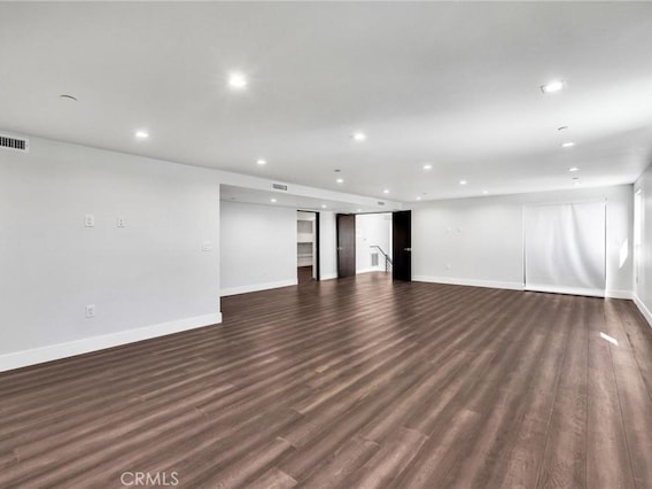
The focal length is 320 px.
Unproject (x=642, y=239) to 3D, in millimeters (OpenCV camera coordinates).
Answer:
(5673, -93, 5442)

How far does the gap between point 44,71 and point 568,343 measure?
573cm

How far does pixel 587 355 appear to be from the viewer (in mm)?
3498

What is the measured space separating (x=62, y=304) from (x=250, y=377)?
2.47 meters

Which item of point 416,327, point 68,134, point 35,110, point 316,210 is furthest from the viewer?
point 316,210

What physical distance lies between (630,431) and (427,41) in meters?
2.90

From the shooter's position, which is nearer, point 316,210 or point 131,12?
point 131,12

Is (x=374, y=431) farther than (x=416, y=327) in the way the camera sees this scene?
No

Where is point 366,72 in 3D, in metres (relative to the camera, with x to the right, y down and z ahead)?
(0.28, -1.14, 2.12)

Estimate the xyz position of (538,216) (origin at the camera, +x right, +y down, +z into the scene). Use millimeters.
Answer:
(5315, -701, 7698)

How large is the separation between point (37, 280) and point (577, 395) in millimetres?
5484

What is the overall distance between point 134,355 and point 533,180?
7.17m

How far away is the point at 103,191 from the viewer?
4176 mm

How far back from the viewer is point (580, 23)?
61.8 inches

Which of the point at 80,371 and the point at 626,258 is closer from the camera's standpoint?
the point at 80,371

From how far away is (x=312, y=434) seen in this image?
218 cm

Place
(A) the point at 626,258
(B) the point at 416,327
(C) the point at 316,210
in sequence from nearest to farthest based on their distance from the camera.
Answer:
1. (B) the point at 416,327
2. (A) the point at 626,258
3. (C) the point at 316,210

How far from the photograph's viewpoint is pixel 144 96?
8.51 ft

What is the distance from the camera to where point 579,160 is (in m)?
4.46

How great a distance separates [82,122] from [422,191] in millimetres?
6357

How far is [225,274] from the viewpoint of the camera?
25.8 feet

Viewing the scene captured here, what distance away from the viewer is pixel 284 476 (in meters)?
1.79

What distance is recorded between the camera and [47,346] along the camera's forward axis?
12.3ft
